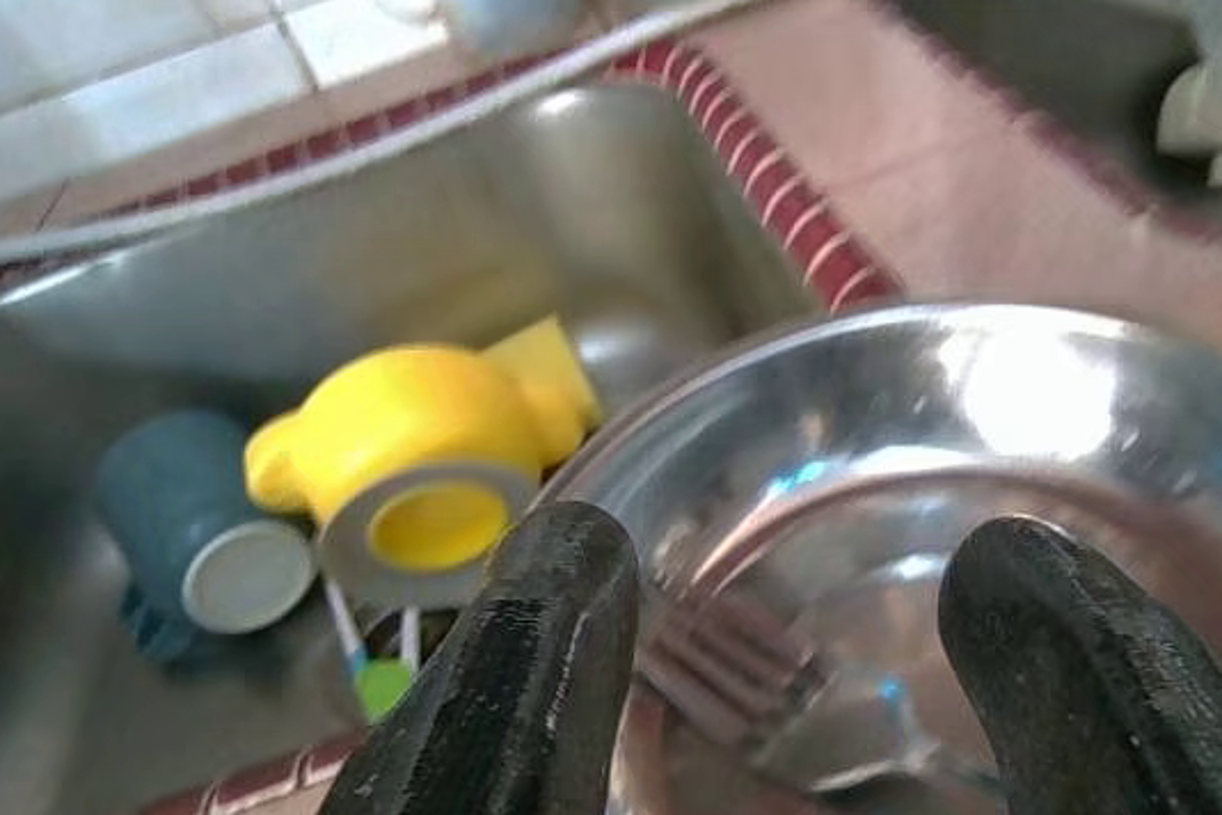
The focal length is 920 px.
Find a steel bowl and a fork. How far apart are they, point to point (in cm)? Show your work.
Steel bowl: at (815, 470), depth: about 18.9 cm
Fork: at (754, 687), depth: about 16.7 cm
Difference across the image: about 4.2 cm
Depth difference = 18.9 - 16.7 = 2.2 cm
Straight-line distance = sqrt(difference across the image^2 + depth difference^2) = sqrt(4.2^2 + 2.2^2) = 4.7 cm
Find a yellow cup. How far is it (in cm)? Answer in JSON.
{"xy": [516, 406], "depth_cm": 40.2}
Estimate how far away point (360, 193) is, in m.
0.416
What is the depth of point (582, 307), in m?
0.480
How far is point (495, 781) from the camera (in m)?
0.062
